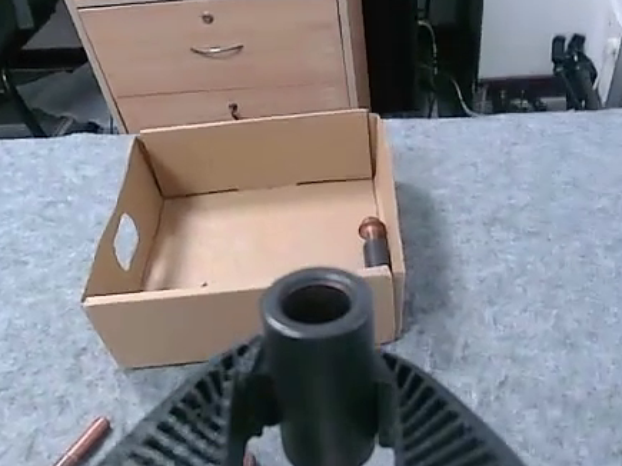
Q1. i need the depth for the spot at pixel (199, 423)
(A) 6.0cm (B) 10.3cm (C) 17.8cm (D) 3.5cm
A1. (B)

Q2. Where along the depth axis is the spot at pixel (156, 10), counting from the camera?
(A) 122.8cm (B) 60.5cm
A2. (A)

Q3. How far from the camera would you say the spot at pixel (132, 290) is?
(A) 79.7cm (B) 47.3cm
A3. (B)

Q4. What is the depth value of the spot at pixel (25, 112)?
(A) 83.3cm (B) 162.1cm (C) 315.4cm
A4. (B)

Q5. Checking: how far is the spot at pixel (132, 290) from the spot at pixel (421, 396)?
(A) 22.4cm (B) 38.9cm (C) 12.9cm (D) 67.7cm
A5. (B)

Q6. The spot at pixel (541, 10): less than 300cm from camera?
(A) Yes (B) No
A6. (A)

